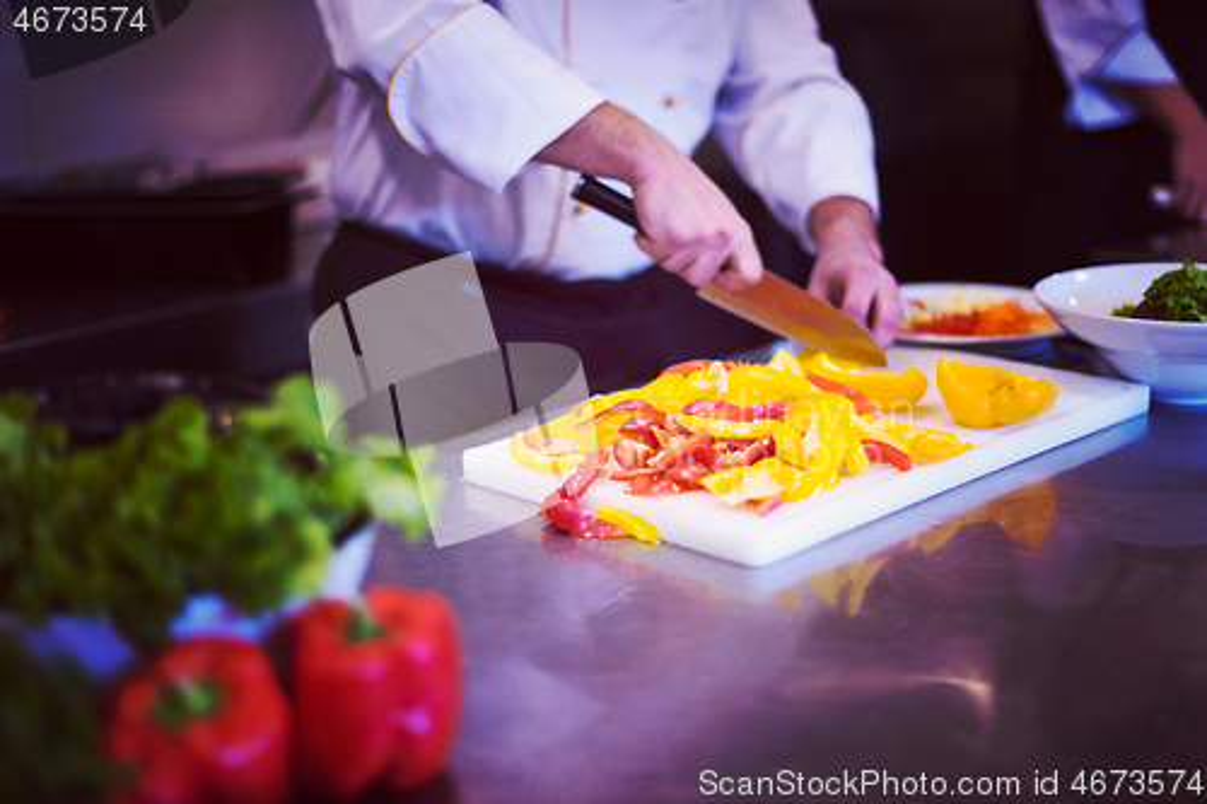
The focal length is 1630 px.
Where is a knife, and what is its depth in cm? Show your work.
Position in the image: (761, 295)
Edge pixels: (575, 189), (882, 365)
Apparent span = √((882 - 575)² + (365 - 189)²) = 354 px
True span ≈ 29.2 cm
Distance from the camera = focal length · true span / apparent span = 1630 · 29.2 / 354 = 134.5 cm
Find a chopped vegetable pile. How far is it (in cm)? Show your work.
Position in the image: (730, 438)
Edge pixels: (522, 462), (966, 443)
Apparent span = √((966 - 522)² + (462 - 443)²) = 444 px
True span ≈ 30.3 cm
Distance from the camera = focal length · true span / apparent span = 1630 · 30.3 / 444 = 111.2 cm
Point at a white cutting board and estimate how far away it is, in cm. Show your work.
Position in the image: (850, 493)
Edge pixels: (464, 479), (1145, 411)
Apparent span = √((1145 - 464)² + (479 - 411)²) = 684 px
True span ≈ 44.7 cm
Distance from the camera = focal length · true span / apparent span = 1630 · 44.7 / 684 = 106.5 cm
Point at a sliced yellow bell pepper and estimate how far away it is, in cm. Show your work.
Position in the image: (870, 380)
Edge pixels: (797, 360), (923, 394)
Apparent span = √((923 - 797)² + (394 - 360)²) = 131 px
True span ≈ 9.8 cm
Distance from the camera = focal length · true span / apparent span = 1630 · 9.8 / 131 = 121.9 cm
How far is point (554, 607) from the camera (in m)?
0.947
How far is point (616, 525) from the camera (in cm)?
103.7
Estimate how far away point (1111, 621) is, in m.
0.915
